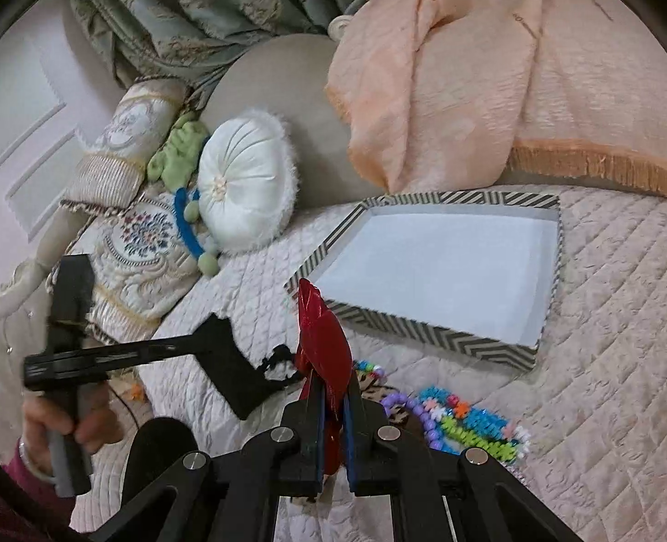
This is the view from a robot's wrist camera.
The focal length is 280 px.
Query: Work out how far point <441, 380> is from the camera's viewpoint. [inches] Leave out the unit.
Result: 8.6
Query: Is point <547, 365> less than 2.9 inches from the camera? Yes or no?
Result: No.
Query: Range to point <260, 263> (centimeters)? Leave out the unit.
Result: 61.1
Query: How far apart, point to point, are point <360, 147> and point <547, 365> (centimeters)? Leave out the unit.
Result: 45.4
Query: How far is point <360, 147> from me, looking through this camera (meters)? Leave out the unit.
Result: 0.488
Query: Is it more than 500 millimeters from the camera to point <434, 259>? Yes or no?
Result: No.
